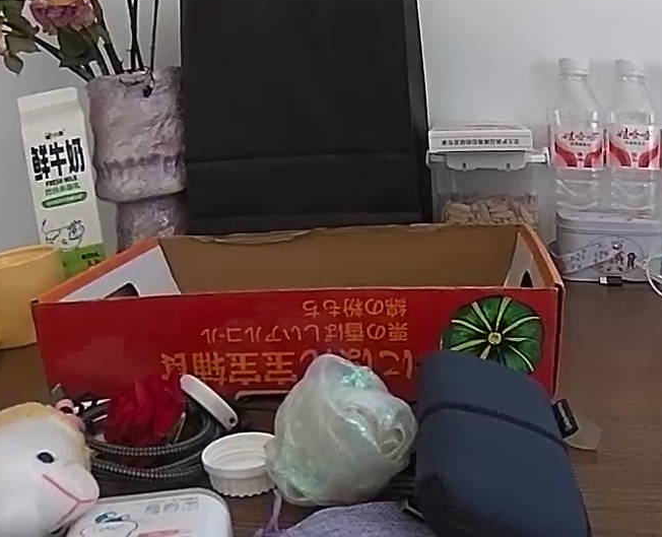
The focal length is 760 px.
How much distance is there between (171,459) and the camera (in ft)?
1.202

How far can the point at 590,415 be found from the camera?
0.416m

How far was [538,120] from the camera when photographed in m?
0.832

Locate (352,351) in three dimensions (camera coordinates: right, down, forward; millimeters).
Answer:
(13, 48, 438)

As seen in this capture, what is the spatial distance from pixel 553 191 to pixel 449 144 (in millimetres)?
154

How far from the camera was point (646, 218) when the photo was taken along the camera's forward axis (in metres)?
0.729

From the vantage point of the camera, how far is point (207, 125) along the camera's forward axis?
0.817 m

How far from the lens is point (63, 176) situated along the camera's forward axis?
81.2 cm

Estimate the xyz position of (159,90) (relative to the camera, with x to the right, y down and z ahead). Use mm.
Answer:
(-188, -205, 821)

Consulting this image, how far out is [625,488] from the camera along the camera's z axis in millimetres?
330

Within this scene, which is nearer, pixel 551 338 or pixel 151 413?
pixel 151 413

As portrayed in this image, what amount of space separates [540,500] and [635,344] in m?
0.303

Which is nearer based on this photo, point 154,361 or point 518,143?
point 154,361

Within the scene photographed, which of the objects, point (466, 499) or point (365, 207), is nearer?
point (466, 499)

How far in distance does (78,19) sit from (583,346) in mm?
596

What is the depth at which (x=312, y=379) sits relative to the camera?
0.332m

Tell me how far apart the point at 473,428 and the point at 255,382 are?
0.607 feet

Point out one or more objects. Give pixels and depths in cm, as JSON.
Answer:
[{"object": "dark blue case", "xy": [498, 467], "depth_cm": 27.8}, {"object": "crumpled green bag", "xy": [339, 444], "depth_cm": 31.2}, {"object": "open red cardboard box", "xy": [295, 330], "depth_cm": 43.9}]
